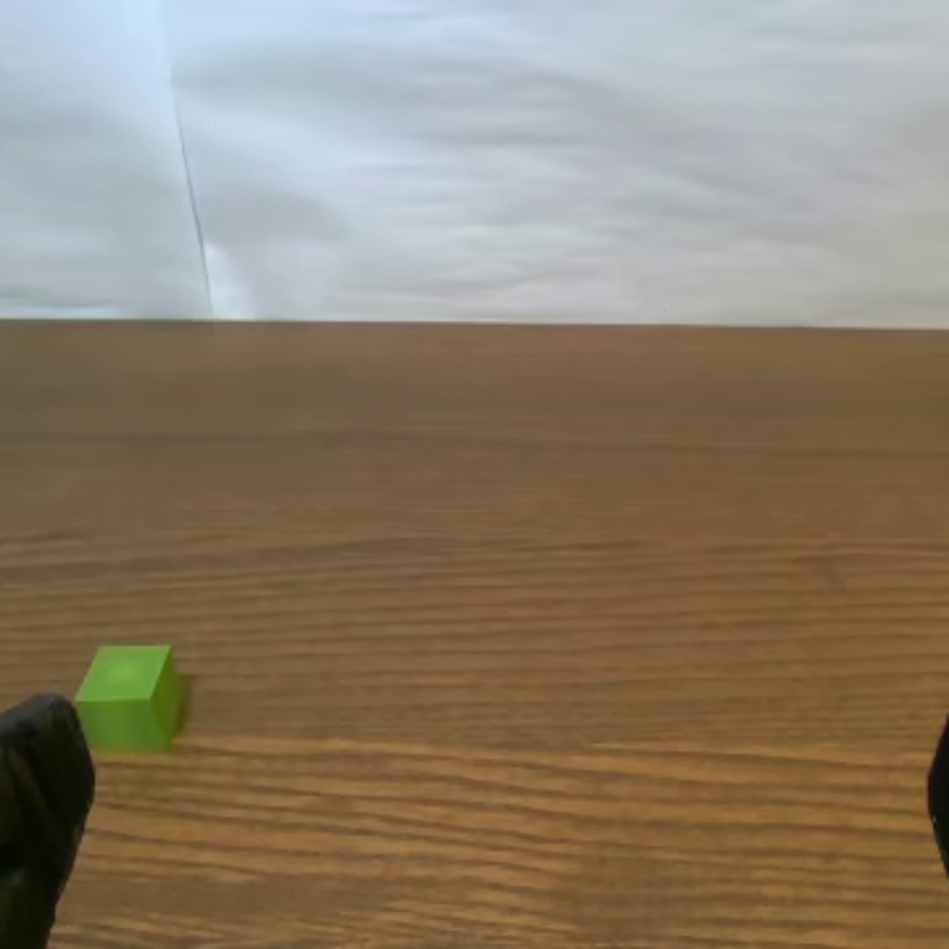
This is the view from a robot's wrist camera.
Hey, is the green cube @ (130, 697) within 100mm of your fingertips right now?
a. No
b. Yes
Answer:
a
